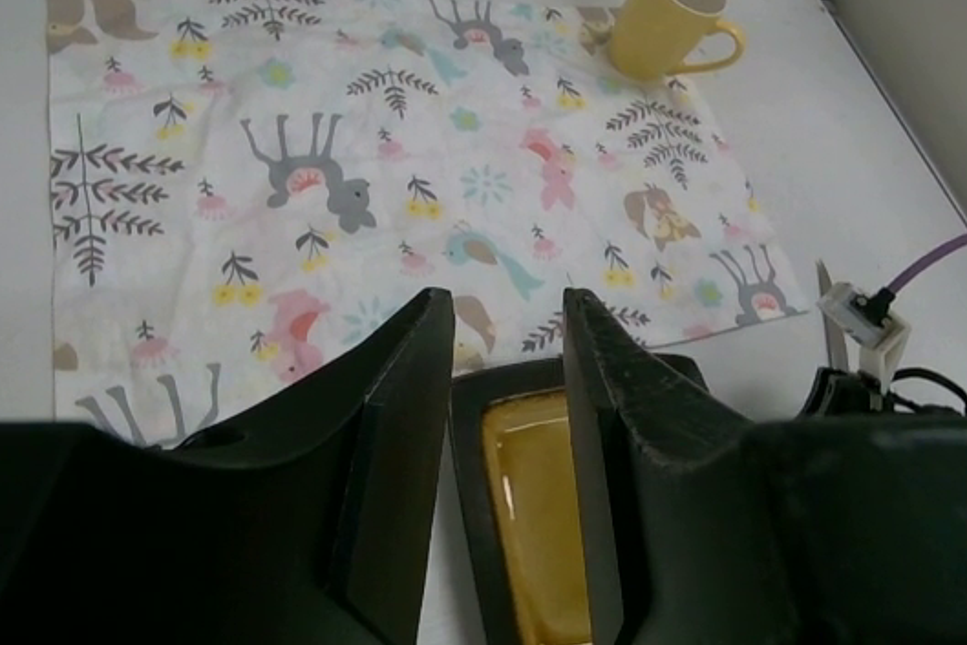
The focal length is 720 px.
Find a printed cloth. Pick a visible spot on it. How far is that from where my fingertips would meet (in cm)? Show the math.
Where the fingertips would meet: at (503, 300), depth ≈ 14.9 cm
Printed cloth: at (284, 158), depth ≈ 48.9 cm
Ahead = object depth - fingertip depth = 48.9 - 14.9 = 34.0 cm
Right of the fingertips ≈ -16.4 cm
Down from the fingertips ≈ -6.0 cm
Distance = √(ahead² + right² + down²) = √(34.0² + (-16.4)² + (-6.0)²) = 38.2 cm
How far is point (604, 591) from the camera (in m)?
0.083
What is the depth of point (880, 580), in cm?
3.0
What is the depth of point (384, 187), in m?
0.509
